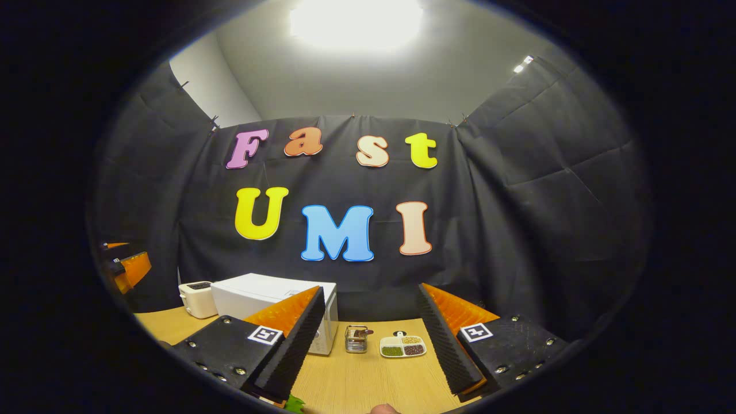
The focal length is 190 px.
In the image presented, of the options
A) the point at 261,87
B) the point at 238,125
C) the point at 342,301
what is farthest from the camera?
the point at 261,87

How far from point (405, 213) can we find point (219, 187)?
109.8 centimetres

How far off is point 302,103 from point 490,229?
2.683 m

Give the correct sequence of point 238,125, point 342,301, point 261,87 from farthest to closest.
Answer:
point 261,87 > point 238,125 > point 342,301

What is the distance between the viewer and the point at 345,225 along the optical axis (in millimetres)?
858

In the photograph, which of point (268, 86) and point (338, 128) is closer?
point (338, 128)

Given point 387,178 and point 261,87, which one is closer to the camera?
point 387,178

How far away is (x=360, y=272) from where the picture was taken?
2.631 feet

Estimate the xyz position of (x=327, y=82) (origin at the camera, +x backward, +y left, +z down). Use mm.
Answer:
(-1693, 520, -1779)

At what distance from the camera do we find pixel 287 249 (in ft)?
2.618

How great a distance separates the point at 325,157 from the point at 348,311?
90.1cm

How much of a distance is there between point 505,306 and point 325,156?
123.4cm

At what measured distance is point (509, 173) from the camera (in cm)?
63.7

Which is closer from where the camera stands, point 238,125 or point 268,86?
point 238,125

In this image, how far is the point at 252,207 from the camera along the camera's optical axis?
82.9 cm

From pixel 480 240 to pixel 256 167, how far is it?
4.213 feet

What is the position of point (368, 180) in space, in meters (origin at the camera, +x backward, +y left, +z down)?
(-0.926, 0.009, -0.173)

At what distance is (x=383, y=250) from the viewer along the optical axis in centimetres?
83.8

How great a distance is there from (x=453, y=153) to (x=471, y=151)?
12.1 centimetres

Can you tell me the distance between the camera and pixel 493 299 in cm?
61.6

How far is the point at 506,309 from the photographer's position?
0.526 m

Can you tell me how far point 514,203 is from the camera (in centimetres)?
61.1

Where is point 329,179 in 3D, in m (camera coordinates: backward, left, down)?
(-0.910, 0.205, -0.183)
